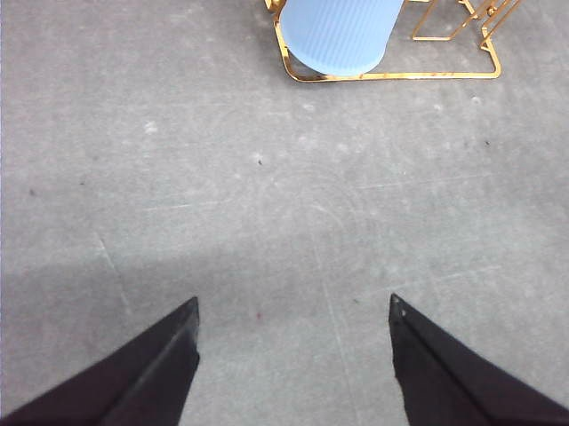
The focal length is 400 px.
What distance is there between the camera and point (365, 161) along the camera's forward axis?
0.330 m

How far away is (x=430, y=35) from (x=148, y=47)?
27.3cm

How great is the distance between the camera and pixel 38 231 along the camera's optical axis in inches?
9.56

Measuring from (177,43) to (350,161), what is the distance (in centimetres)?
16.6

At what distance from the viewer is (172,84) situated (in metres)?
0.306

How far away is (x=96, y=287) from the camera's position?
9.45 inches

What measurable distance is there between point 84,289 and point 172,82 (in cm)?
16.3

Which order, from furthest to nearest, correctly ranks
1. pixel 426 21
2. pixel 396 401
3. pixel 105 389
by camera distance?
pixel 426 21 > pixel 396 401 > pixel 105 389

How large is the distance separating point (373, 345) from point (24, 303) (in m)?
0.214

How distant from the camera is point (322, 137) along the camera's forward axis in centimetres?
32.7

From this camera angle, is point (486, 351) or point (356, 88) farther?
point (356, 88)

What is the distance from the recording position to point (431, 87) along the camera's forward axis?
383mm

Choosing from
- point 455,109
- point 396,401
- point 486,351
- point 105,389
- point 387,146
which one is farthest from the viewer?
point 455,109

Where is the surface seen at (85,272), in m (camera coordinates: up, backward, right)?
(-0.036, -0.241, -0.125)

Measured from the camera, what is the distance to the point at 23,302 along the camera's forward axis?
227 mm

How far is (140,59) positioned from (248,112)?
8.9 cm

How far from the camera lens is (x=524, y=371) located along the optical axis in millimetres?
298

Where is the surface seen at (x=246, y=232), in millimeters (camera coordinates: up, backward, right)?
(-14, -280, -34)

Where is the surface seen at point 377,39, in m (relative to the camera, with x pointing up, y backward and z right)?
(0.122, -0.286, 0.057)

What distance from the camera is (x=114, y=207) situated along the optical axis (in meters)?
0.260

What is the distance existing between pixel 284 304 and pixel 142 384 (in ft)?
0.614

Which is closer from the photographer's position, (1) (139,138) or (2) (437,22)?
(1) (139,138)

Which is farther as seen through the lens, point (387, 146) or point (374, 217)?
point (387, 146)
